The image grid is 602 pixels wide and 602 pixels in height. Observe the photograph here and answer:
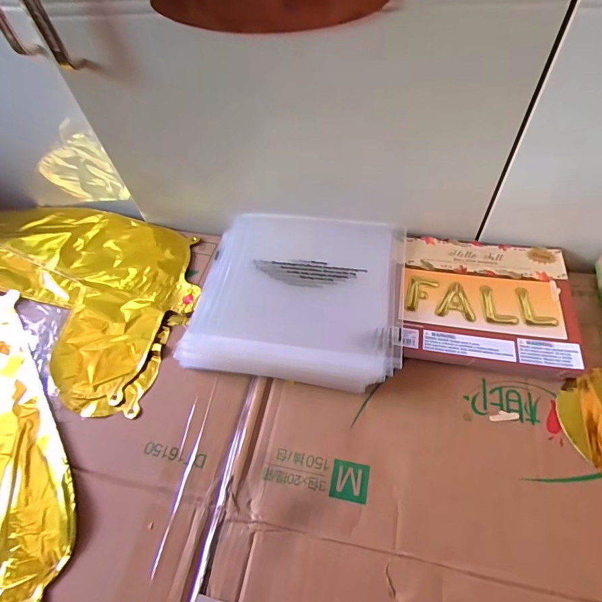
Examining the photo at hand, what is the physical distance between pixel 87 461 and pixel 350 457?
0.852 ft

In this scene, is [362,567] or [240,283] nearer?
[362,567]

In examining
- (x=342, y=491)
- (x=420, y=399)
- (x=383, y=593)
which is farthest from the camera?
(x=420, y=399)

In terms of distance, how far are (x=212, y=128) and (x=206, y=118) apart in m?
0.014

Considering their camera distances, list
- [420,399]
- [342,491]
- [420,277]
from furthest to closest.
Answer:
[420,277] → [420,399] → [342,491]

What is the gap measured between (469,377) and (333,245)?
0.218 m

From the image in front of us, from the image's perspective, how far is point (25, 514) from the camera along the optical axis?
37.4 centimetres

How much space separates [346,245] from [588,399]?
0.979ft

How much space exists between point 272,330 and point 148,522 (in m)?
0.215

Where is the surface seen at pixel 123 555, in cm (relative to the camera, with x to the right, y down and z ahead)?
(-15.6, 22.4, 34.7)

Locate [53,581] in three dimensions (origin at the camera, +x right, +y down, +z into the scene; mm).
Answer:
(-213, 241, 339)

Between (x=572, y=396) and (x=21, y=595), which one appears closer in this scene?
(x=21, y=595)

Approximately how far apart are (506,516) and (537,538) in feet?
0.085

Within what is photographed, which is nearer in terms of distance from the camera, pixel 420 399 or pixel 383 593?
pixel 383 593

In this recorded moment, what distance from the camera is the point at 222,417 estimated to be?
1.342 feet

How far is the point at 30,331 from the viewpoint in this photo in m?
0.493

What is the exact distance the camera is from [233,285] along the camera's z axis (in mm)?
469

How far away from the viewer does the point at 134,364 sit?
1.468 ft

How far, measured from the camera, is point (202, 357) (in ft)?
1.378

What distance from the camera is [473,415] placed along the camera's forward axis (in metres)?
0.388

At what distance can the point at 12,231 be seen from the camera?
2.201ft

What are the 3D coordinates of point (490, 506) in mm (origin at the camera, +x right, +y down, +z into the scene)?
(166, 180, 346)

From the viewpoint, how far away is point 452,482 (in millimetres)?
359
